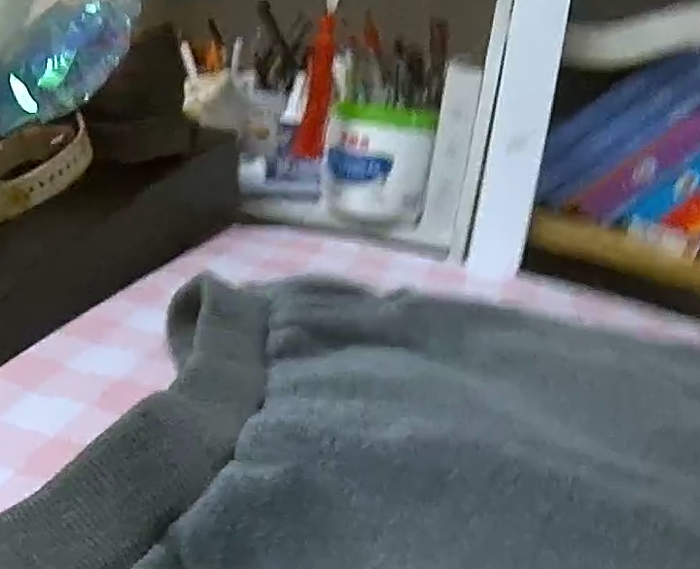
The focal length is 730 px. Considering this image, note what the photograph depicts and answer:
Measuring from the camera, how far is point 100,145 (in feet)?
1.533

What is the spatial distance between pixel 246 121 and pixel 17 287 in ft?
1.346

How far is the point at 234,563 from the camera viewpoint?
170 millimetres

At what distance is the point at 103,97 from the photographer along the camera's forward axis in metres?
0.451

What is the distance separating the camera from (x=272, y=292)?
312 mm

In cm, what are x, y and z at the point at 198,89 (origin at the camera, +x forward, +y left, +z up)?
(66.0, 14.0, 18.7)

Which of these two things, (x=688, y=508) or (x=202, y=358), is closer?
(x=688, y=508)

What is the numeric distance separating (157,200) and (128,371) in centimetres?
19.2

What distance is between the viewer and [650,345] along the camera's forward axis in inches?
16.03

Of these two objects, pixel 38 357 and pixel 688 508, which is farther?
pixel 38 357

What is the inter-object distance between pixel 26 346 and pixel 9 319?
0.74 inches

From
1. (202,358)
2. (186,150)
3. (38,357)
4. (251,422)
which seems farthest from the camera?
(186,150)

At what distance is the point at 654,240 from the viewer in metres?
0.579

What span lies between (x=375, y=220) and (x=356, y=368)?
0.372 meters

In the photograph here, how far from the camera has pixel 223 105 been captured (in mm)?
660

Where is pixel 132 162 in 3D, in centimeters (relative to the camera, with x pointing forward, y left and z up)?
(47.9, 14.7, 8.7)

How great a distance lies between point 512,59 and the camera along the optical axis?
1.672 feet
